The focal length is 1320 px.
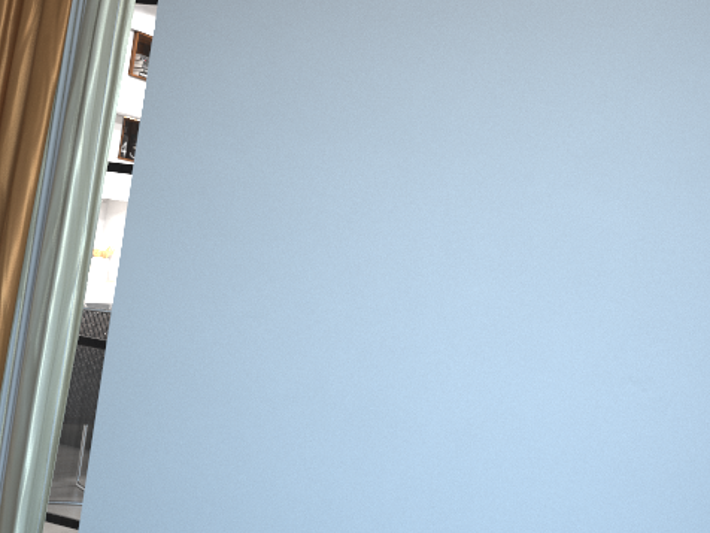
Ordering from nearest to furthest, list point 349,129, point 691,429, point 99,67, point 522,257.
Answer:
point 691,429 < point 522,257 < point 349,129 < point 99,67

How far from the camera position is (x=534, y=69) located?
3.12 m

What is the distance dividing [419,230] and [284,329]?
17.4 inches

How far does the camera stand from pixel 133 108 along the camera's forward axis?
3.86 metres

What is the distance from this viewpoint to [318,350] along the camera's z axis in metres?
3.32

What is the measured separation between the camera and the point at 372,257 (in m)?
3.27

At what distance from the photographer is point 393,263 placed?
3.25 metres

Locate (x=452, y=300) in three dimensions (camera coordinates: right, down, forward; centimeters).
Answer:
(24, 8, 318)

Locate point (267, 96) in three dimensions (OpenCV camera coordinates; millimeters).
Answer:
(-225, -440, 3425)

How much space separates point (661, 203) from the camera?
2.98 meters

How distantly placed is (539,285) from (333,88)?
74cm

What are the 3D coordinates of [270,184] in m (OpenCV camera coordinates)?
(-0.22, -0.21, 3.41)

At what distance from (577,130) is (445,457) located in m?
0.84

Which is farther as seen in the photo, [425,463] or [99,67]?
[99,67]

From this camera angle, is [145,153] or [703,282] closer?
[703,282]

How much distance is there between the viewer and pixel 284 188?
11.1ft

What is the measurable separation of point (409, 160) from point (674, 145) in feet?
2.14

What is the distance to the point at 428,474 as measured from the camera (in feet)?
10.4

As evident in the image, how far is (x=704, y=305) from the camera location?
292 cm

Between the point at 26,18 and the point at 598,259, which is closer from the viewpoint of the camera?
the point at 598,259

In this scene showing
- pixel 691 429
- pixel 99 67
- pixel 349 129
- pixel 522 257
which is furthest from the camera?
pixel 99 67

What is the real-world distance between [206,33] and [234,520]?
1272 millimetres

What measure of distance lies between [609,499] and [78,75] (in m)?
1.78
